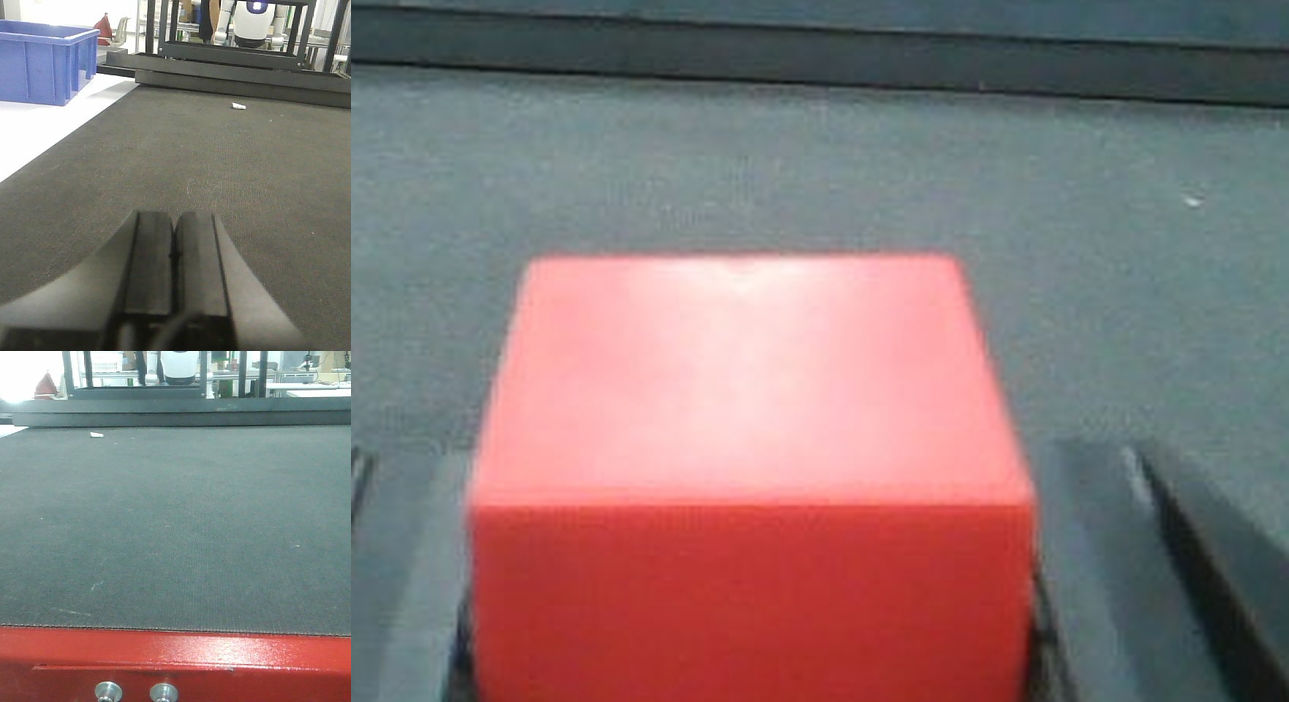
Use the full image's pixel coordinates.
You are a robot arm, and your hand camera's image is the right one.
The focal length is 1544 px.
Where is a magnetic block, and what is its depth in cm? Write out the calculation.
Position in the image: (752, 585)
Edge pixels: (470, 591), (1037, 591)
Span in pixels = 1037 − 470 = 567 px
Actual span ≈ 3.1 cm
Depth = focal length × actual span / span in pixels = 1544 × 3.1 / 567 = 8.4 cm
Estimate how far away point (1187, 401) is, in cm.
65.2
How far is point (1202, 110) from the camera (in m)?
1.003
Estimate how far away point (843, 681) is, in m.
0.090
